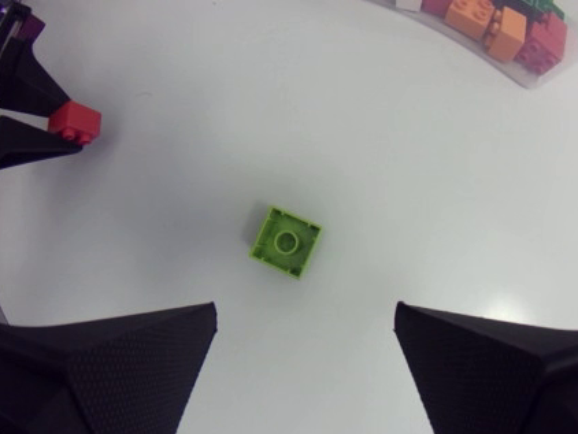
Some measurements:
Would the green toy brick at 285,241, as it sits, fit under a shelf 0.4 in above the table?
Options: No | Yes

No

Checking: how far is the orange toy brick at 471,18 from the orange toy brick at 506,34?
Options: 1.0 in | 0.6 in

1.0 in

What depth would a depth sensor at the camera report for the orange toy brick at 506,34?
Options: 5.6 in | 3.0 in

5.6 in

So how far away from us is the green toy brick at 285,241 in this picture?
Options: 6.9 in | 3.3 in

6.9 in

